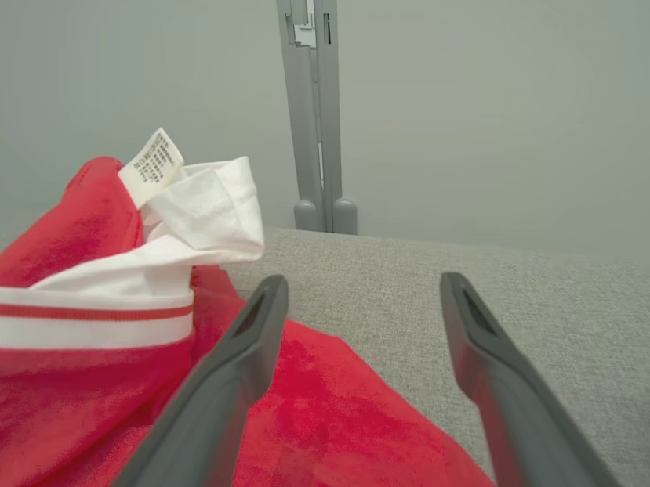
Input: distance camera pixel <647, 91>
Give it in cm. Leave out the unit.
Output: 44.9
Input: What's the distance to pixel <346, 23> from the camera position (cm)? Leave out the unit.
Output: 50.1
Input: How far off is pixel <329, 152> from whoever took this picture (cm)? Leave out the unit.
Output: 60.0
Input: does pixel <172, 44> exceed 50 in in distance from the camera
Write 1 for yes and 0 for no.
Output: 0
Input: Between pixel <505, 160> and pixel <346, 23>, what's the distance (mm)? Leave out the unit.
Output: 285
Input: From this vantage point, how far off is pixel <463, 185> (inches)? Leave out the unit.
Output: 22.5
